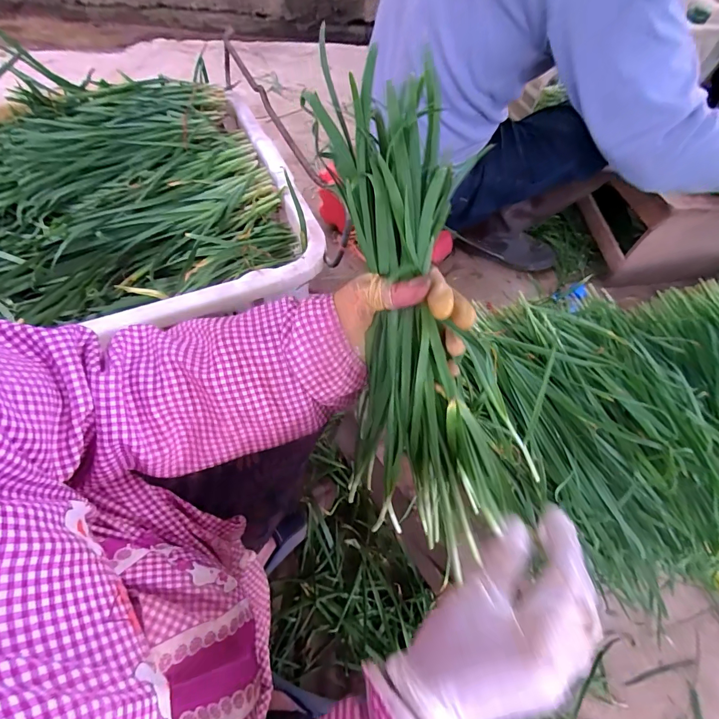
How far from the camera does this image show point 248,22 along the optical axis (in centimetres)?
167.1

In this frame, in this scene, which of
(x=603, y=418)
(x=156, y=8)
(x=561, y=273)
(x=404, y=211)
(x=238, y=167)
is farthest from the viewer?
(x=156, y=8)

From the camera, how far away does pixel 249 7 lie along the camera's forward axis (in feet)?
5.260

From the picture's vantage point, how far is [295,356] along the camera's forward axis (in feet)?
1.027

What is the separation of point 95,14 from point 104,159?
4.657 feet

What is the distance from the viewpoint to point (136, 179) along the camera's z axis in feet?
1.832

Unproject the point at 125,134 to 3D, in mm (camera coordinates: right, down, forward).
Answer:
(-337, -324, 560)

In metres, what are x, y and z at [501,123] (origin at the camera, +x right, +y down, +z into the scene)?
(0.264, -0.441, 0.726)

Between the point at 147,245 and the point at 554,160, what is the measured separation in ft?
2.283

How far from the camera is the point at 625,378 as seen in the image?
1.727 ft

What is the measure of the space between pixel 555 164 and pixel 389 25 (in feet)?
1.322

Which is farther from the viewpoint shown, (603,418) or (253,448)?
(603,418)

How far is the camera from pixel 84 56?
1.409 m

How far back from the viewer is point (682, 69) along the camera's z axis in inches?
18.67

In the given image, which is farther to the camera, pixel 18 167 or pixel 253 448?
pixel 18 167

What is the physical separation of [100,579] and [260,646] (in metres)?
0.267

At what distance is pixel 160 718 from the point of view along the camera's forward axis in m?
0.199

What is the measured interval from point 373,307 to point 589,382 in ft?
1.178

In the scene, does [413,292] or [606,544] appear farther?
[606,544]

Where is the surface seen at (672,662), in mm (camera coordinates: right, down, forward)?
(495, 480, 615)

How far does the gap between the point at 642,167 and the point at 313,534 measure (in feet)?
2.476

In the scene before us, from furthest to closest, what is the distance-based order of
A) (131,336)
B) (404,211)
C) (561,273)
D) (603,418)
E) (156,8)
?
(156,8), (561,273), (603,418), (131,336), (404,211)

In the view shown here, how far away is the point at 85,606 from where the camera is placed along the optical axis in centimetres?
20.5
